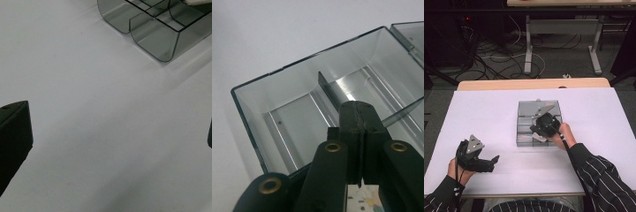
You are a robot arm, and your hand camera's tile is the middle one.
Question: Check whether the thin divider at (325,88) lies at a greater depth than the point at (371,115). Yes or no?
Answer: Yes.

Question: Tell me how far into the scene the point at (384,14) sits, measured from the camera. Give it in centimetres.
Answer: 22 cm.

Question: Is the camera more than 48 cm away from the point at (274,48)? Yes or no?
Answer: No.

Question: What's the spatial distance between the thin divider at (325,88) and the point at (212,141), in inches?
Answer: 4 in.

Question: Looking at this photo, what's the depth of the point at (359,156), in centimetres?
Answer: 8 cm.

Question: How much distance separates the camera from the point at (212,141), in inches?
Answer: 6 in.

